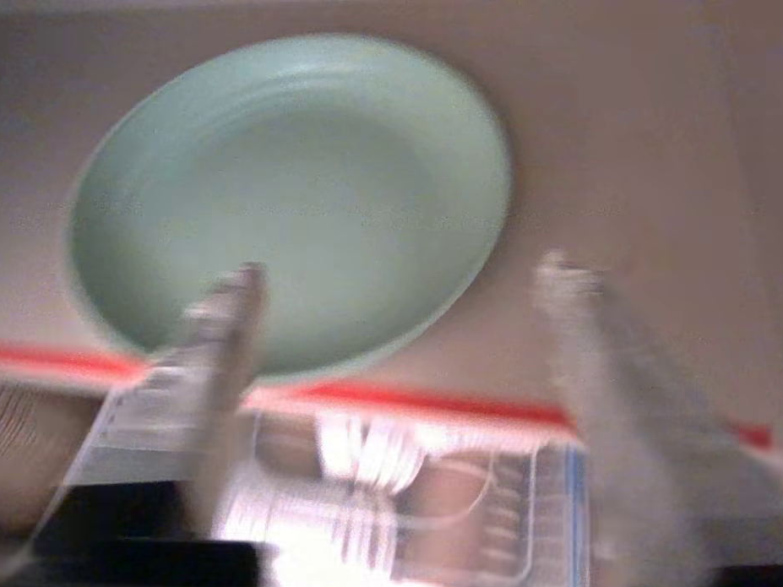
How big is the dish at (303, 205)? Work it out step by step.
Actual span: about 21.1 cm
Endpoints: (66, 239), (510, 177)
Span in pixels = sqrt((510 - 66)^2 + (239 - 177)^2) = 448 px
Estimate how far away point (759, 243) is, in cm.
22.6
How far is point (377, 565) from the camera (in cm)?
38.2
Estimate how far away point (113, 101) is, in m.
0.347
